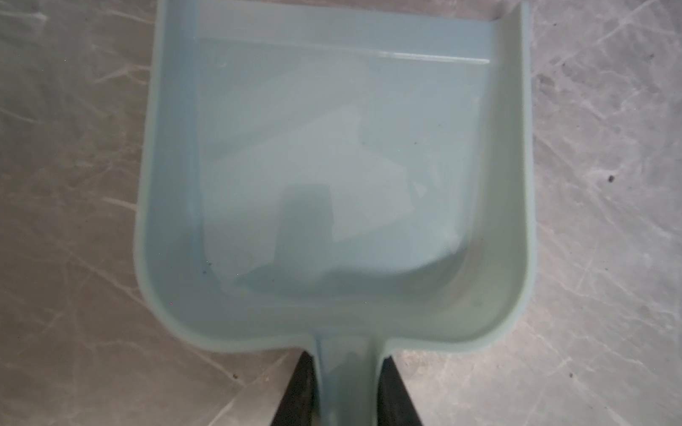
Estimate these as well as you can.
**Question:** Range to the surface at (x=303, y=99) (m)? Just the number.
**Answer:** 0.107

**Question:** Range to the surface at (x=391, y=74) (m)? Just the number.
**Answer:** 0.108

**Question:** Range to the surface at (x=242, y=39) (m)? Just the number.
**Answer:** 0.106

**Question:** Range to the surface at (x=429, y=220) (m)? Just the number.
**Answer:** 0.110

